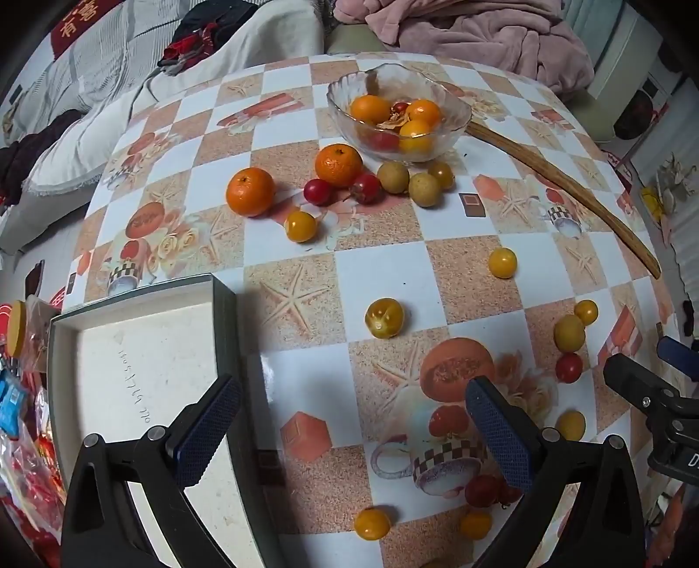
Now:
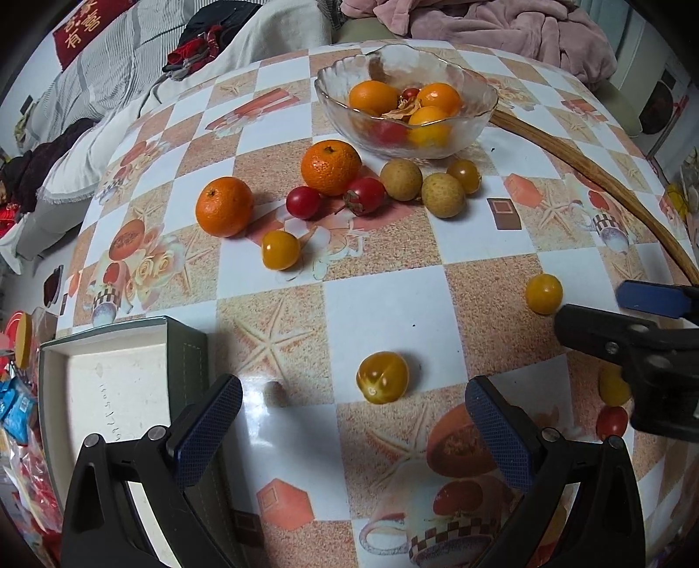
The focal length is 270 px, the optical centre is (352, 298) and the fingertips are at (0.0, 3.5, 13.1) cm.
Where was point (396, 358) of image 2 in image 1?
[395, 302]
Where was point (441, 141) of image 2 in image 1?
[425, 149]
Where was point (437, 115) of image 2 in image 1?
[422, 128]
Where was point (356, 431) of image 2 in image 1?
[365, 364]
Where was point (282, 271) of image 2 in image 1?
[301, 243]
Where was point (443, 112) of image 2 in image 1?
[427, 125]
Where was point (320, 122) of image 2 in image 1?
[324, 127]
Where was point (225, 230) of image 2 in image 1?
[252, 210]
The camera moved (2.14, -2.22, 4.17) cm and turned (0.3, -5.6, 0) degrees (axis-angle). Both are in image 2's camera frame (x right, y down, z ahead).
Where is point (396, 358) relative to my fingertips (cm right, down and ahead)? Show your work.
Same point in image 1: (395, 302)
Lens distortion: small
With the camera's turn undone = (395, 302) rotated by (-0.3, 5.6, 0) degrees = (423, 304)
Disparity in y = 304 - 358 = -54 px
Pixels from centre = 304 - 298 = 6 px
Depth = (focal length * move down - pixels from centre * move ahead) / disparity = (270 * (-2.22) - 6 * 4.17) / (-54) = (-599.4 - 25.02) / (-54) = -624.42 / (-54) = 11.6 cm
Right of the camera = (x - centre x) * depth / focal length = (396 - 352) * 11.6 / 270 = 1.9 cm
Down from the camera = (y - centre y) * depth / focal length = (358 - 298) * 11.6 / 270 = 2.6 cm
Offset = (right, down, depth) - fingertips = (1.9, 2.6, 11.6) - (0.0, 3.5, 13.1) = (1.9, -0.9, -1.5) cm
Between the fingers? maybe
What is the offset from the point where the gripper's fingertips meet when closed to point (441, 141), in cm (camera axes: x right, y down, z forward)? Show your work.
Same point in image 1: (425, 149)
Lens distortion: too large to triangulate
Estimated depth: about 13.5 cm
Right of the camera: about 5.3 cm
Down from the camera: about -9.3 cm
Offset = (right, down, depth) - fingertips = (5.3, -9.3, 13.5) - (0.0, 3.5, 13.1) = (5.3, -12.8, 0.4) cm
Between the fingers? no
